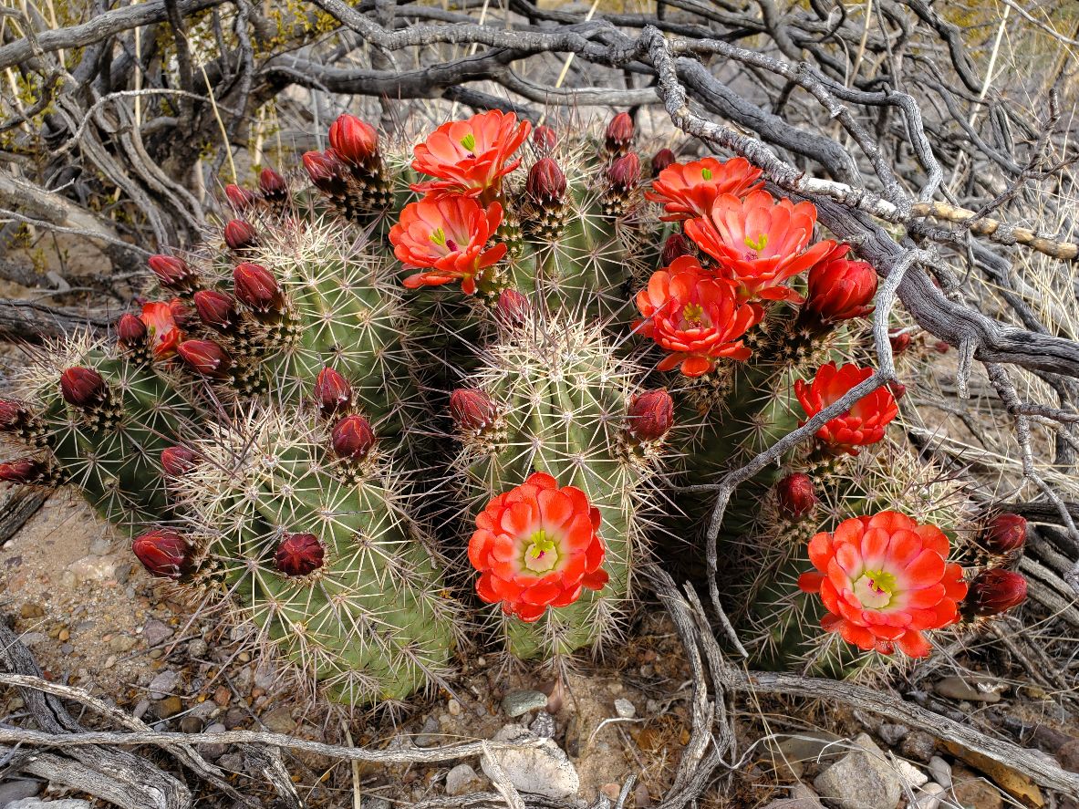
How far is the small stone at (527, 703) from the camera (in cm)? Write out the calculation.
Edge pixels: (502, 709), (546, 695)
Actual size ≈ 2.1 cm
Size in the image = sqrt((546 - 502)^2 + (709 - 695)^2) = 46 px
Focal length ≈ 1020 px
Distance = focal length * actual size / size in the image = 1020 * 2.1 / 46 = 46.6 cm
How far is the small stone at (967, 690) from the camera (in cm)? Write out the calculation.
Edge pixels: (934, 684), (1000, 698)
Actual size ≈ 3.4 cm
Size in the image = sqrt((1000 - 934)^2 + (698 - 684)^2) = 67 px
Distance = focal length * actual size / size in the image = 1020 * 3.4 / 67 = 51.8 cm
